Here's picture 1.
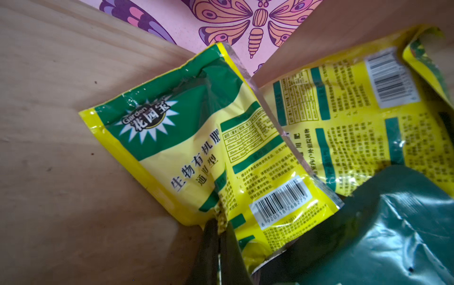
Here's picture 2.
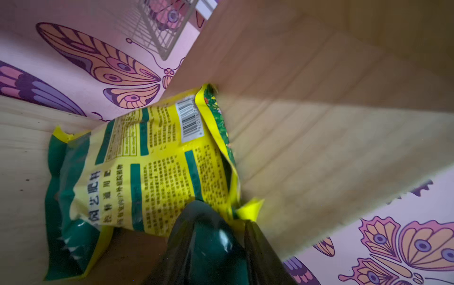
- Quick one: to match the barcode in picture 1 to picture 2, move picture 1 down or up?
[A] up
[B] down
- A
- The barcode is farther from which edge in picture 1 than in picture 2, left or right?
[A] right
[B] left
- B
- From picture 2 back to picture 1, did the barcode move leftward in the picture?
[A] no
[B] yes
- A
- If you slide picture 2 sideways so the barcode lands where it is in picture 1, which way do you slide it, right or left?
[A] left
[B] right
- B
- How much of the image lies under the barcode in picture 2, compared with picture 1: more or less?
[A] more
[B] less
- A
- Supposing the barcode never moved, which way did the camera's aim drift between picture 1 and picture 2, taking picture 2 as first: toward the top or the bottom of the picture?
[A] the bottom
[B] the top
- B
